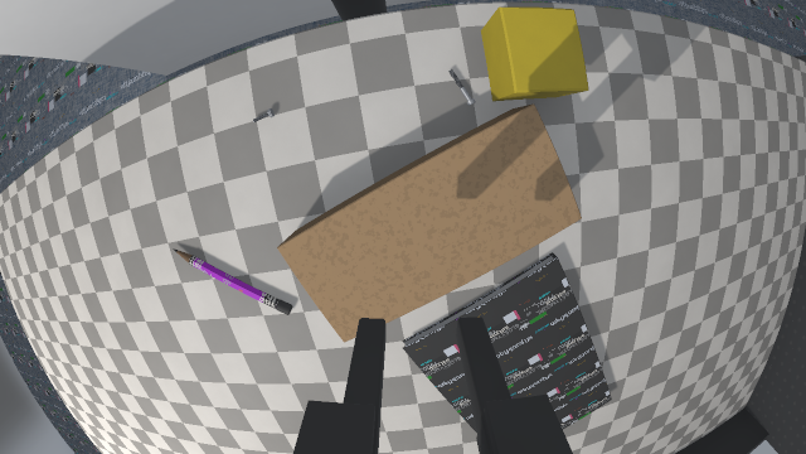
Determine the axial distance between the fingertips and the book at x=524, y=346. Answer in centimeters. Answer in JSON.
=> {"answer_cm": 9.2}
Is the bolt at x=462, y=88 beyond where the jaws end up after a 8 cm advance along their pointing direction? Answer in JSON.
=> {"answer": true}
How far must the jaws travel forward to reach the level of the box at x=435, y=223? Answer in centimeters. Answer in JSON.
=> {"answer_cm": 6.5}
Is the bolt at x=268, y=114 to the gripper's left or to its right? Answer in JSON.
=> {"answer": "left"}
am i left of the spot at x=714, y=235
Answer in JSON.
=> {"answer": true}
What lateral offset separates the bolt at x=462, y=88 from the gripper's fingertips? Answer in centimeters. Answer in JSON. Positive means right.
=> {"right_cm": 3.5}
